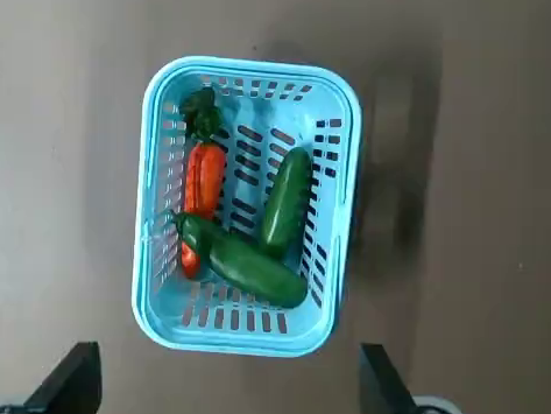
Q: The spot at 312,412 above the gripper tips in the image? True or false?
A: False.
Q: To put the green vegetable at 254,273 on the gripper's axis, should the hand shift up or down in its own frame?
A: Down.
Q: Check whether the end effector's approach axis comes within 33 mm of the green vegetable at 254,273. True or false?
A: False.
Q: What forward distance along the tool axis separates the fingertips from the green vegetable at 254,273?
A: Approx. 338 mm.
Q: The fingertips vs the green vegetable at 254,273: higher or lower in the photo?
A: Lower.
